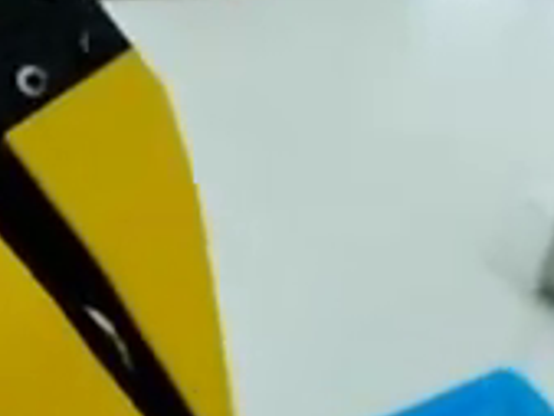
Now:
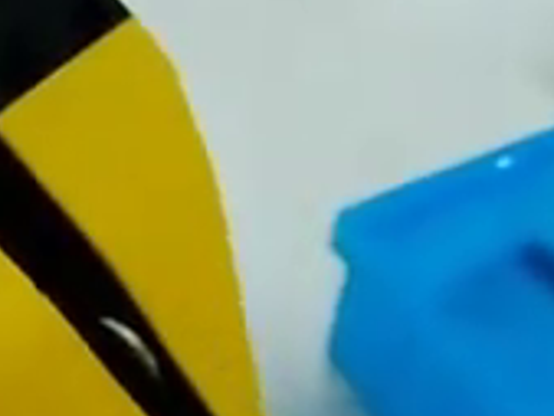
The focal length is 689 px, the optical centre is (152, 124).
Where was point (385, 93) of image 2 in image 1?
[352, 293]
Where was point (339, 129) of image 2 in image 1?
[301, 332]
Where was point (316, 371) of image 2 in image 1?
out of view
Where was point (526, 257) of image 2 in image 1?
out of view
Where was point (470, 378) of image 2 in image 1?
out of view
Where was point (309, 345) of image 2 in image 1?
out of view
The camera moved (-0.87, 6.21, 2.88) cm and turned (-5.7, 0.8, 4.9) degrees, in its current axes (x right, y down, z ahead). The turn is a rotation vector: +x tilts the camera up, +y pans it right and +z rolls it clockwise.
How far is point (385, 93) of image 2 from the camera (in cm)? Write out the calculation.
Same point in image 1: (352, 293)
Lens distortion: too large to triangulate
Depth by eye ~ 33.3 cm
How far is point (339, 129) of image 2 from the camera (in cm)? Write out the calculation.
Same point in image 1: (301, 332)
Lens distortion: too large to triangulate
Depth by eye ~ 30.9 cm
